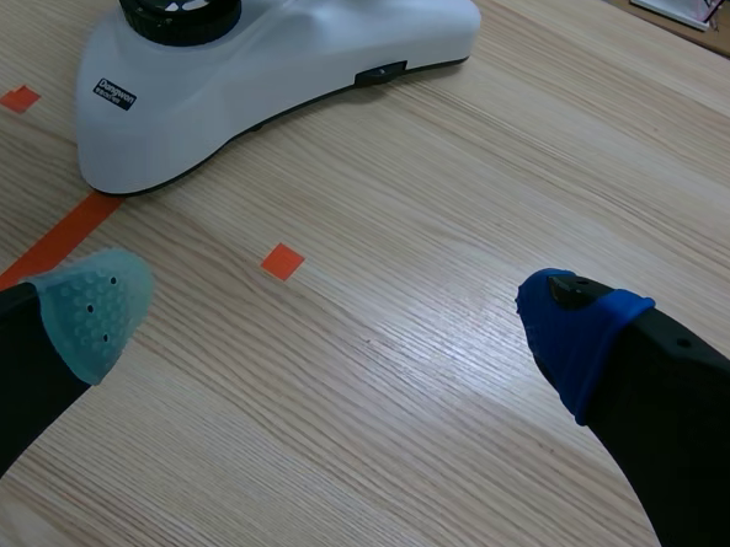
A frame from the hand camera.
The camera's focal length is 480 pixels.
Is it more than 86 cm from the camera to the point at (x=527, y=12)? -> no
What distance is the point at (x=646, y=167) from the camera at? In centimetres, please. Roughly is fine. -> It's roughly 37 cm from the lens.
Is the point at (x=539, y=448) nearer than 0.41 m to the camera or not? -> yes
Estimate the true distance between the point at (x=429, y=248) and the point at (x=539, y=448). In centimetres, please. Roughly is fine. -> About 14 cm apart.
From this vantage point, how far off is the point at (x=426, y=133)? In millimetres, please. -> The depth is 359 mm.
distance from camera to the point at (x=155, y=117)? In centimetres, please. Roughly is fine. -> 26 cm, roughly.
